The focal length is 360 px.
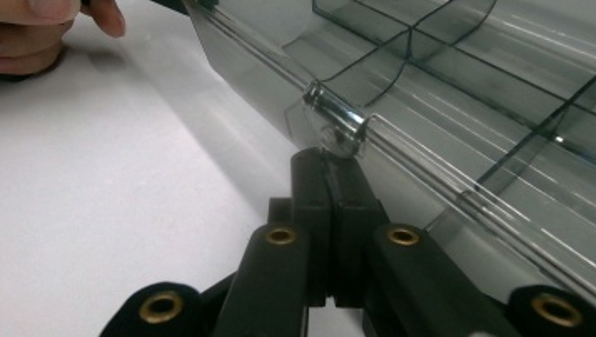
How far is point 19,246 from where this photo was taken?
13.5 centimetres

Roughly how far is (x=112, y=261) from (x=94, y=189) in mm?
37

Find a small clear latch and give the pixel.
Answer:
[336, 122]

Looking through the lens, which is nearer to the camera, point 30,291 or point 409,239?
point 409,239

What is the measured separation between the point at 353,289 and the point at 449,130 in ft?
0.286

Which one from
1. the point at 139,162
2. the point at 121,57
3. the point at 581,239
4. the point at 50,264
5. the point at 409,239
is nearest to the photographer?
the point at 409,239

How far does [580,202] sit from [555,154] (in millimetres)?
19

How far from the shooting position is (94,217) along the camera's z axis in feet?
0.451

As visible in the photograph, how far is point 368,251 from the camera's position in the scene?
6.8cm

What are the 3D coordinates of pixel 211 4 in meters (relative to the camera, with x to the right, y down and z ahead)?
(-0.032, -0.061, 0.133)

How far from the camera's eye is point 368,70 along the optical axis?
141 millimetres

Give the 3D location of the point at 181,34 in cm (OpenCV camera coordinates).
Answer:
(-6.7, -7.7, 20.5)

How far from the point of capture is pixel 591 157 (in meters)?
0.118

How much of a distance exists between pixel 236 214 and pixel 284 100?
4.6 cm

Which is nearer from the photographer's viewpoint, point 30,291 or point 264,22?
point 30,291

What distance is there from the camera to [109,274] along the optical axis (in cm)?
12.2

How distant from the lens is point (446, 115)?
14.2 cm

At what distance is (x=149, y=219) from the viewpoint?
0.133 m
